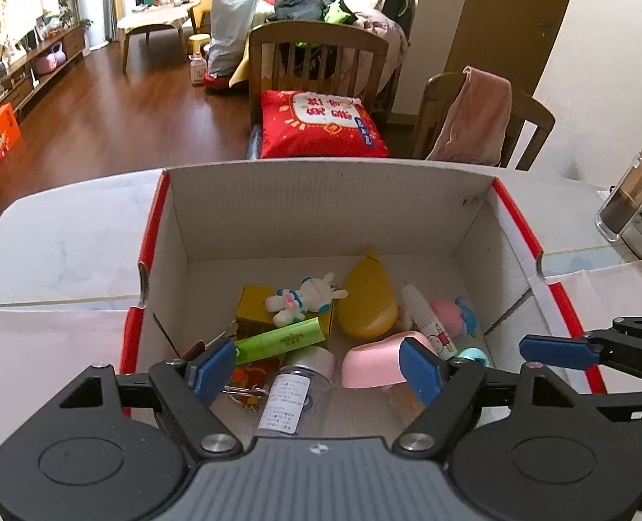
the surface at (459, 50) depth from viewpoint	1637 mm.
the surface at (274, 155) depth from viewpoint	825 mm.
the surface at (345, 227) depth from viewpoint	290 mm.
